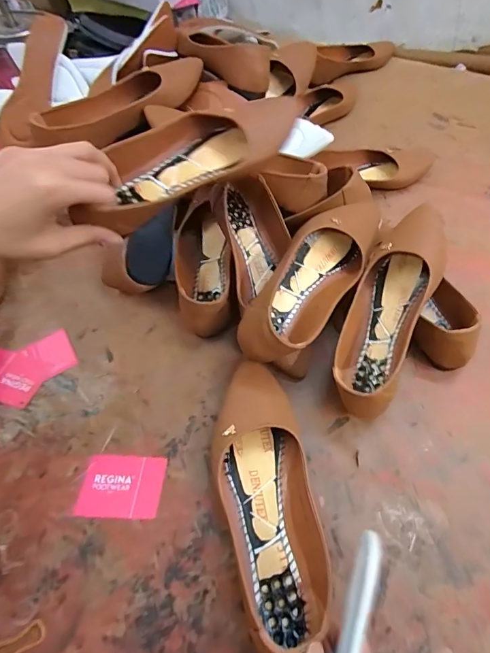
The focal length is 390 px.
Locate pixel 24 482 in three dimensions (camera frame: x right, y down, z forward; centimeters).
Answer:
(-20.2, 14.2, 44.1)

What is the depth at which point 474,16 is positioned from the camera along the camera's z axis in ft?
2.22

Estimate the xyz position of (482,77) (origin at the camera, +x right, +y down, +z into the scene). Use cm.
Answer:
(51.1, -53.9, 71.6)

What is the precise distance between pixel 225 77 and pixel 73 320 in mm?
391

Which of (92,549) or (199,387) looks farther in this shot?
(199,387)

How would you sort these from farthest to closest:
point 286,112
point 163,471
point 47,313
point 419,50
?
point 419,50, point 47,313, point 163,471, point 286,112

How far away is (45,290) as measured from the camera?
555 mm

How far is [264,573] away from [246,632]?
4.1 centimetres

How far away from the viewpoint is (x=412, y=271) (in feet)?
1.39

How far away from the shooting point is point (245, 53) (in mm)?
497

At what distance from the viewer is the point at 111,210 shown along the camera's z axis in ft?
1.11

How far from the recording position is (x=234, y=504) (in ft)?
1.31

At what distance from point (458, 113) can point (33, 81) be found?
0.73 meters

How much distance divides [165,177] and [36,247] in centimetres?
14.5

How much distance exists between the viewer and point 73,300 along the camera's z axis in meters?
0.54

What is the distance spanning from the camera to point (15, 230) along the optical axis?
1.016ft

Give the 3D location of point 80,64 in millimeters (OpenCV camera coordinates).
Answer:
(-256, -427, 637)

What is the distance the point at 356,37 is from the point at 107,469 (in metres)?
0.99

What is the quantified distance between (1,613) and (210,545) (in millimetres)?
170

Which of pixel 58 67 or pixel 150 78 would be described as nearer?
pixel 150 78

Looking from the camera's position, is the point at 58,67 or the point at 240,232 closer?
the point at 240,232

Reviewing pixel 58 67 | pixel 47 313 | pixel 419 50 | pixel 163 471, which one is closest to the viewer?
pixel 163 471

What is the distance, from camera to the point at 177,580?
15.04 inches
